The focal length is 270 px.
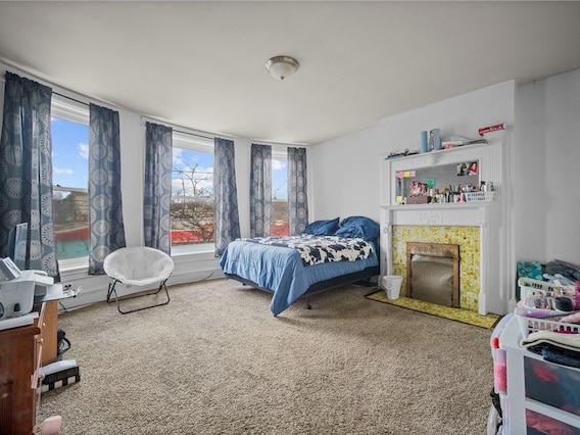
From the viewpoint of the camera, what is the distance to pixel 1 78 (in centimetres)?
256

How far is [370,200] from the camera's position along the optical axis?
14.9 feet

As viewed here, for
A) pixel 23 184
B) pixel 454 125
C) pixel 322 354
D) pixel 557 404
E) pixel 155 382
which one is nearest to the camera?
pixel 557 404

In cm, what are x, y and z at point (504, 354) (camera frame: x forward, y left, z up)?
(106, -83, -53)

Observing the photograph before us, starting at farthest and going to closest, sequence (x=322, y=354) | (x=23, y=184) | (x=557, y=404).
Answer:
1. (x=23, y=184)
2. (x=322, y=354)
3. (x=557, y=404)

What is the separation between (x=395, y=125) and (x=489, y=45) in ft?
5.25

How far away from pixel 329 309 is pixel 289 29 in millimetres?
2747

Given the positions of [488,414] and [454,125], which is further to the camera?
[454,125]

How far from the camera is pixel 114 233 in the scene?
3520mm

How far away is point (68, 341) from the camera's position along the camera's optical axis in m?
2.29

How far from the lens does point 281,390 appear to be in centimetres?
170

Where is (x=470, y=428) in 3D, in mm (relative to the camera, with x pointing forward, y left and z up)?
(1383, -913, -1068)

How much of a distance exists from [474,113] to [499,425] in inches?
123

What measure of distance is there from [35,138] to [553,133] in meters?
5.35

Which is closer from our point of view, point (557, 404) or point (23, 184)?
point (557, 404)

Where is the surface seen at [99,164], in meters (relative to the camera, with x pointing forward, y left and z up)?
(3.39, 2.40, 0.66)

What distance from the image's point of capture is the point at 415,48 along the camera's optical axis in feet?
7.54

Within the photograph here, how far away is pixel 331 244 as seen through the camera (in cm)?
354

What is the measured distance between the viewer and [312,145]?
18.4 feet

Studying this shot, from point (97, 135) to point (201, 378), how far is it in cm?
319

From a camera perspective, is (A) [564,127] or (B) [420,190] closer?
(A) [564,127]

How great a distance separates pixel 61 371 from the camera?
1743 millimetres

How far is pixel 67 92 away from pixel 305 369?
387 centimetres
